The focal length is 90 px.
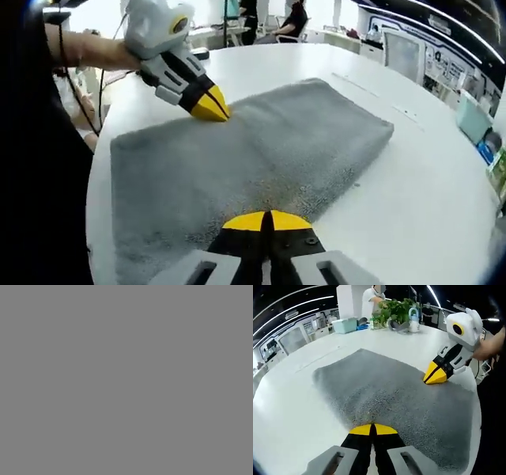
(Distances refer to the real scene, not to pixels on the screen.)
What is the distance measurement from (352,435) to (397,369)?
166 millimetres

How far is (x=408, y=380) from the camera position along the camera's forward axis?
0.594 ft

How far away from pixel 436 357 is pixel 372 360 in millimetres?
163

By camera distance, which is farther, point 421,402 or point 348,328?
point 348,328

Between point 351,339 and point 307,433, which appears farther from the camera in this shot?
point 351,339

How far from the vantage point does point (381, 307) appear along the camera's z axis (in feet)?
1.94

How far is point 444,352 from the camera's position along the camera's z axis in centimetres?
16.3

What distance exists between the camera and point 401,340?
1.353 feet

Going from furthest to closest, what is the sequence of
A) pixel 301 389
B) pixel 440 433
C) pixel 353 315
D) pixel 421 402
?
pixel 353 315, pixel 301 389, pixel 421 402, pixel 440 433

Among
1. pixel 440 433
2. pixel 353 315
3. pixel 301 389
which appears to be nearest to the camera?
pixel 440 433

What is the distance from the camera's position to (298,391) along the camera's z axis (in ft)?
0.57

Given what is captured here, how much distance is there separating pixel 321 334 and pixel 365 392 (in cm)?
260.2

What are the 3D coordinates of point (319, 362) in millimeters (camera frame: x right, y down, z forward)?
(-226, -67, 288)

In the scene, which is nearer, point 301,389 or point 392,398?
point 392,398

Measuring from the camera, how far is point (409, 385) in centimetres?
16.8

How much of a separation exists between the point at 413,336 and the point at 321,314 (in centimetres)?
636.5

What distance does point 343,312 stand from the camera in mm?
2644

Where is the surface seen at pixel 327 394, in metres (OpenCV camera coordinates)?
(-0.099, 0.027, 0.152)

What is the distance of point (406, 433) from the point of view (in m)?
0.10

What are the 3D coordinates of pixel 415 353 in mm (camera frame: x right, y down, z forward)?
(129, -98, 306)

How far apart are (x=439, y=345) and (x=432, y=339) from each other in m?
0.11

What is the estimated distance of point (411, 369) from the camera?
209 mm

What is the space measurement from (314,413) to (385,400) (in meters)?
0.14
